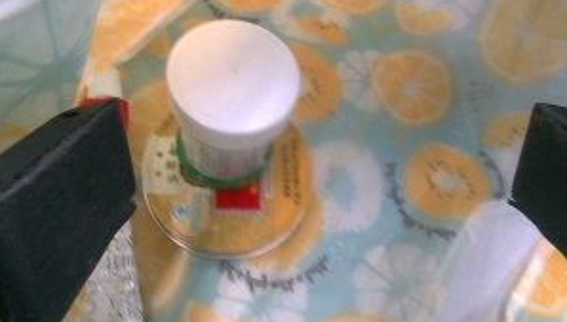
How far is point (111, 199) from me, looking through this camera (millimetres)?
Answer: Around 81 mm.
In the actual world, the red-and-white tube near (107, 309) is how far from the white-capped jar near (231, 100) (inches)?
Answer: Around 3.5 in.
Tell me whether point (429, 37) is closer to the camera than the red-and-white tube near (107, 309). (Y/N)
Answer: N.
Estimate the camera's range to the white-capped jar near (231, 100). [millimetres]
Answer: Around 123 mm.
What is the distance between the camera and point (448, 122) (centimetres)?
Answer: Around 22.8 cm.
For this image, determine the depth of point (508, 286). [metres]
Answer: Around 0.199 m.
